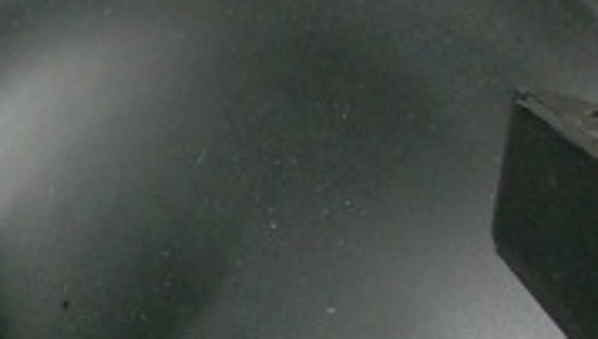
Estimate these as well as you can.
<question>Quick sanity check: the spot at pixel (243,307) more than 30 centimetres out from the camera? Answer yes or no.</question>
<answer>No</answer>
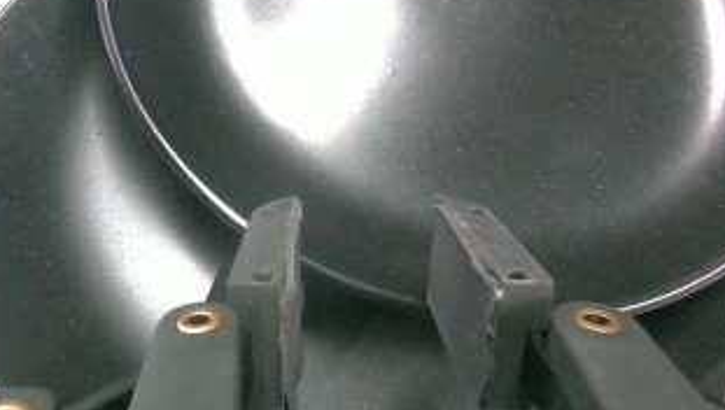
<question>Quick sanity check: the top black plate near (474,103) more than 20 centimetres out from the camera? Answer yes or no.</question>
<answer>No</answer>
